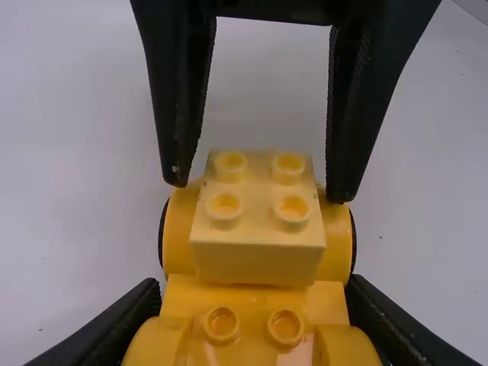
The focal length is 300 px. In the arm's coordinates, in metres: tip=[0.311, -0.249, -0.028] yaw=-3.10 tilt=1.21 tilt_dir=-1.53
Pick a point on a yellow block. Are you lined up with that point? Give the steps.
Yellow block: at (256, 232)
Going straight down, the gripper lands at: (252, 293)
Gap right in the image ≈ 0.001 m
Gap up in the image ≈ 0.003 m
Image right, in the arm's axes = (cos(yaw), sin(yaw)) = (cos(-3.10), sin(-3.10)) = (-0.999, -0.042)
Image up, in the arm's axes = (-sin(yaw), cos(yaw)) = (0.042, -0.999)
Move = gap right · image right + gap up · image up = 0.001 · (-0.999, -0.042) + 0.003 · (0.042, -0.999) = (-0.001, -0.003) m
Target = tip + move = (0.311, -0.249) + (-0.001, -0.003) = (0.310, -0.252) m
Length of the move = √((-0.001)² + (-0.003)²) = 0.003 m
Lined up (within 0.02 m)? 0.003 < 0.02, so yes
